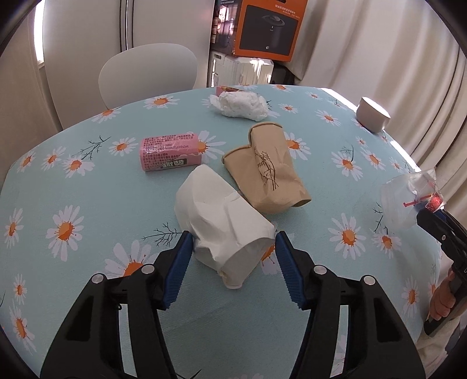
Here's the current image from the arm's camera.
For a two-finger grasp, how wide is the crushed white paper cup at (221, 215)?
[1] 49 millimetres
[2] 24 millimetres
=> 1
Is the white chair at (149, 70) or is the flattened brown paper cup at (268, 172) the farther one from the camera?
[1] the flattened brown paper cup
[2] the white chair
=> 2
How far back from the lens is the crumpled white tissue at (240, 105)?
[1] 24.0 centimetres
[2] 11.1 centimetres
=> 1
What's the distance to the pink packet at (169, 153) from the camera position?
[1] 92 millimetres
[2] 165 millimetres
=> 2
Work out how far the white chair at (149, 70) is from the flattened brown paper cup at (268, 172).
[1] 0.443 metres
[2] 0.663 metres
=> 2
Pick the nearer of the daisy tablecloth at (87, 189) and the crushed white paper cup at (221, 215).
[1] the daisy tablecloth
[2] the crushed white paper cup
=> 2
